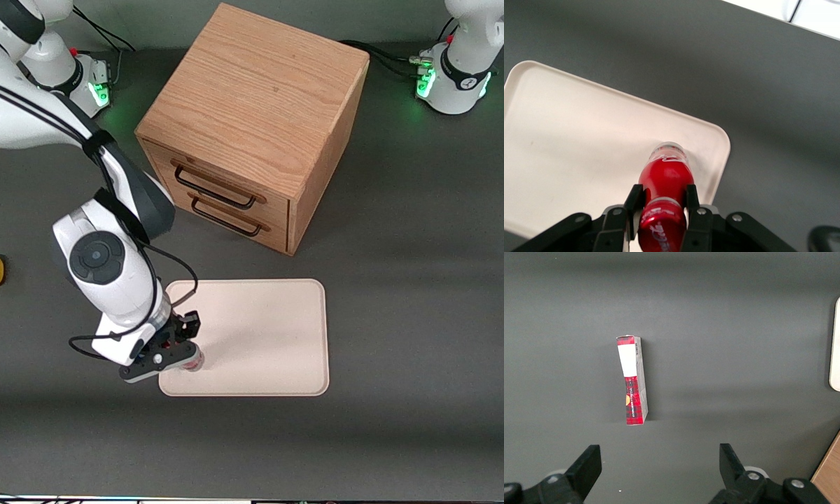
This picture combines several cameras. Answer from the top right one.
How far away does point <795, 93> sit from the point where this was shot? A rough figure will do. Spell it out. Thirty-three centimetres
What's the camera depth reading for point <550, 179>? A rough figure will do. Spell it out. Thirty-three centimetres
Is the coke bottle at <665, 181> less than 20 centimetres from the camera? Yep
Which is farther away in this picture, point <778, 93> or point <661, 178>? Point <778, 93>
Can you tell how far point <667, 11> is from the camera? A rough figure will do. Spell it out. Thirty-four centimetres
